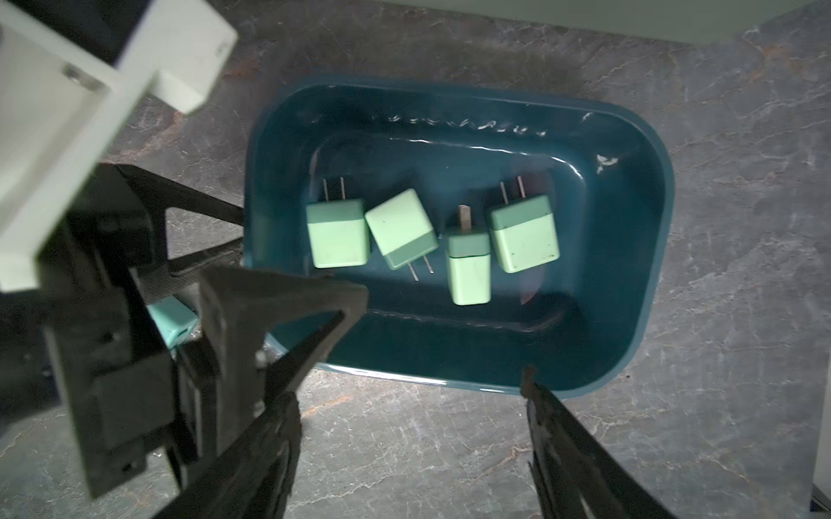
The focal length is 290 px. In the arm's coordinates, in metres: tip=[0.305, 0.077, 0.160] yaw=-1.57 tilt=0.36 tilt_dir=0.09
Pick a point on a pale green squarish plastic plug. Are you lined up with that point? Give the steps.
Pale green squarish plastic plug: at (339, 235)
Spot straight below the gripper: (417, 300)
Gap right in the picture ≈ -0.054 m
Gap up in the picture ≈ 0.052 m
Picture right, in the arm's axes = (cos(yaw), sin(yaw)) = (cos(-1.57), sin(-1.57)) = (0.001, -1.000)
Picture up, in the arm's axes = (-sin(yaw), cos(yaw)) = (1.000, 0.001)
Move = gap right × picture right + gap up × picture up = -0.054 × (0.001, -1.000) + 0.052 × (1.000, 0.001) = (0.052, 0.054) m
New position = tip + move = (0.305, 0.077) + (0.052, 0.054) = (0.357, 0.131) m
Distance to move = √(0.052² + 0.054²) = 0.075 m
Lined up (within 0.02 m)? 0.075 ≥ 0.02, so no
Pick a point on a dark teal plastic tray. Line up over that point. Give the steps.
Dark teal plastic tray: at (439, 139)
Spot straight below the gripper: (417, 300)
Gap right in the picture ≈ 0.015 m
Gap up in the picture ≈ 0.118 m
Picture right, in the arm's axes = (cos(yaw), sin(yaw)) = (cos(-1.57), sin(-1.57)) = (0.001, -1.000)
Picture up, in the arm's axes = (-sin(yaw), cos(yaw)) = (1.000, 0.001)
Move = gap right × picture right + gap up × picture up = 0.015 × (0.001, -1.000) + 0.118 × (1.000, 0.001) = (0.118, -0.015) m
New position = tip + move = (0.305, 0.077) + (0.118, -0.015) = (0.423, 0.062) m
Distance to move = √(0.118² + (-0.015)²) = 0.119 m
Lined up before moving (within 0.02 m)? 0.119 ≥ 0.02, so no
